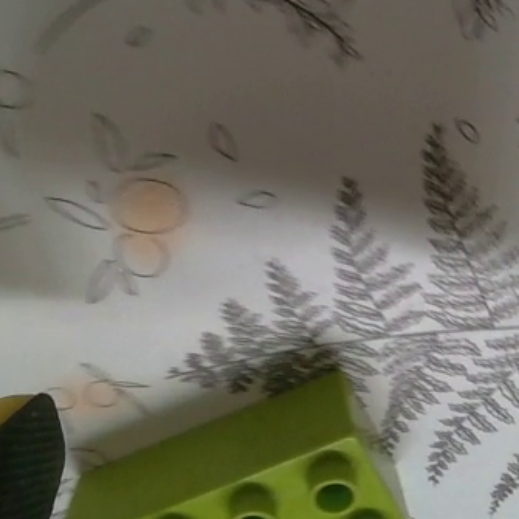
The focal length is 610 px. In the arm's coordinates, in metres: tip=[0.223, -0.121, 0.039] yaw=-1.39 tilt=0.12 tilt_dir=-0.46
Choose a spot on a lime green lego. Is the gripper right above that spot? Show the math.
Lime green lego: pixel (281, 485)
Where the gripper would land: (288, 326)
Gap right in the image ≈ -0.004 m
Gap up in the image ≈ -0.021 m
Image right, in the arm's axes = (cos(yaw), sin(yaw)) = (cos(-1.39), sin(-1.39)) = (0.180, -0.984)
Image up, in the arm's axes = (-sin(yaw), cos(yaw)) = (0.984, 0.180)
Move = gap right × image right + gap up × image up = -0.004 × (0.180, -0.984) + (-0.021) × (0.984, 0.180) = (-0.021, 0.000) m
Target = tip + move = (0.223, -0.121) + (-0.021, 0.000) = (0.202, -0.121) m
Length of the move = √((-0.021)² + 0.000²) = 0.021 m
Lined up (within 0.02 m)? 0.021 ≥ 0.02, so no
